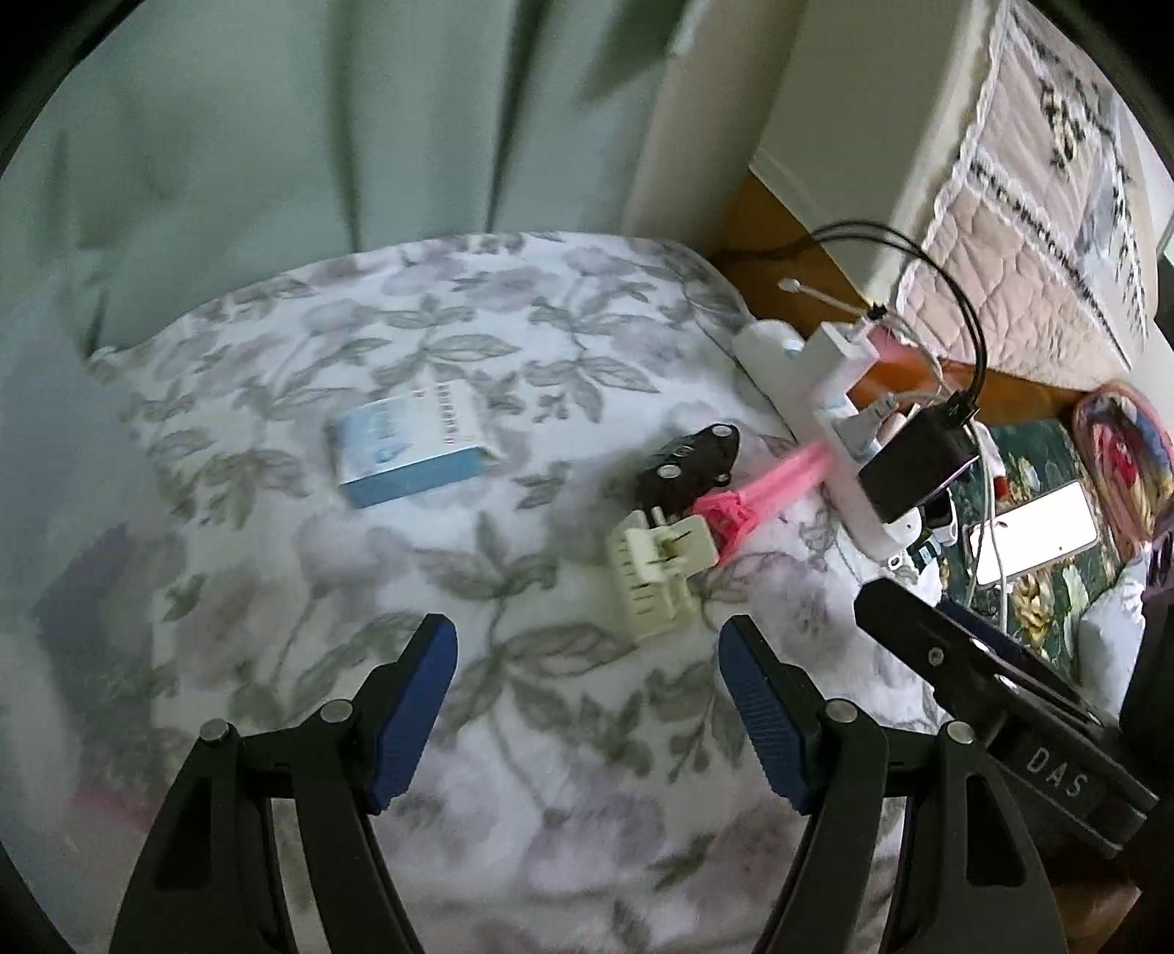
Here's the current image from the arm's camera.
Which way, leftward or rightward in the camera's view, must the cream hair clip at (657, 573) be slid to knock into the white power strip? Rightward
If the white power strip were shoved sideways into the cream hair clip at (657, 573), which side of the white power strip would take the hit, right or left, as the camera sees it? Left
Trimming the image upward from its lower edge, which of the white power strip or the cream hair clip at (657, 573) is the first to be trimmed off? The cream hair clip
